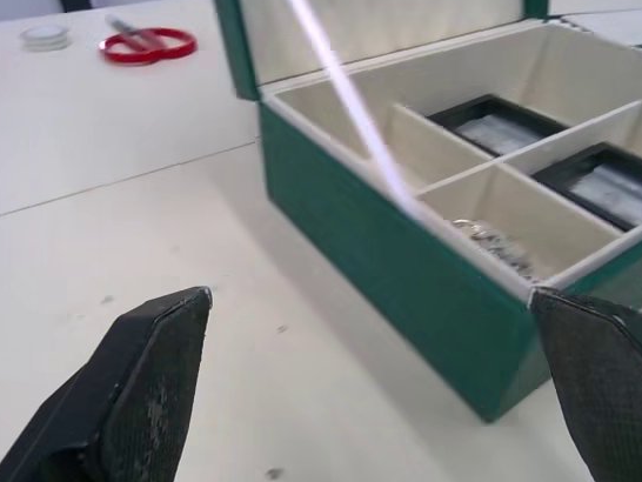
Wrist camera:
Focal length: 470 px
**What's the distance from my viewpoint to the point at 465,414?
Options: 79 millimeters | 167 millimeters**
167 millimeters

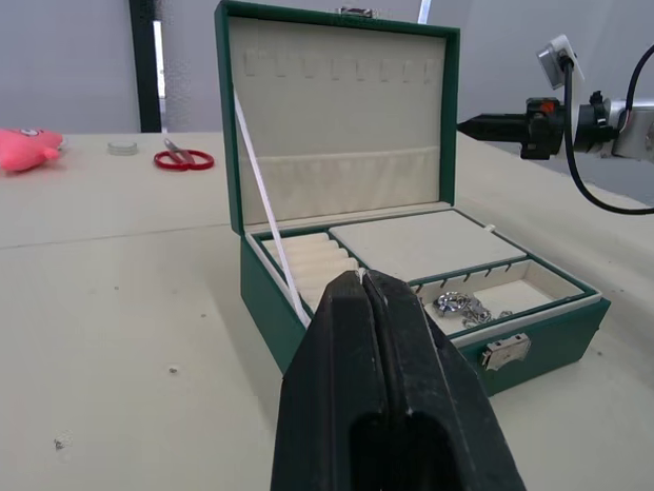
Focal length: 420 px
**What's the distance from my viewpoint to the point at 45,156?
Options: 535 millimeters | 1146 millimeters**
535 millimeters

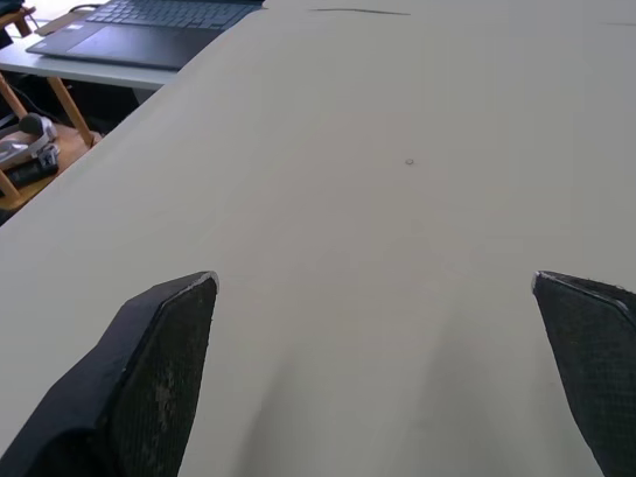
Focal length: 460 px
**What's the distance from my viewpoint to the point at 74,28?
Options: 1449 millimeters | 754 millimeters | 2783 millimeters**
754 millimeters

